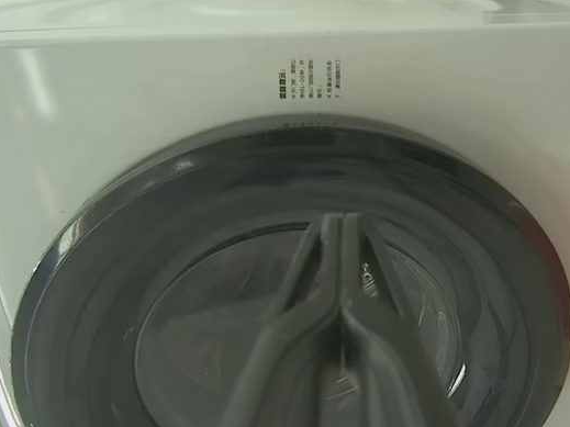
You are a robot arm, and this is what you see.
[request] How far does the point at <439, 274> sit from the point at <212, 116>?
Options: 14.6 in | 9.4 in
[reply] 9.4 in
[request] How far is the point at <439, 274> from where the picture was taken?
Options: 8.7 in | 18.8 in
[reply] 18.8 in
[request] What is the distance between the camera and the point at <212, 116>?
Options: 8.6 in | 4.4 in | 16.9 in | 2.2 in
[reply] 16.9 in
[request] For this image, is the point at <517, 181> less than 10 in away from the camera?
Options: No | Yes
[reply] No
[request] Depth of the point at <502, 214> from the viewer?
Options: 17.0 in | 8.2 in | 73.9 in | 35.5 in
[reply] 17.0 in
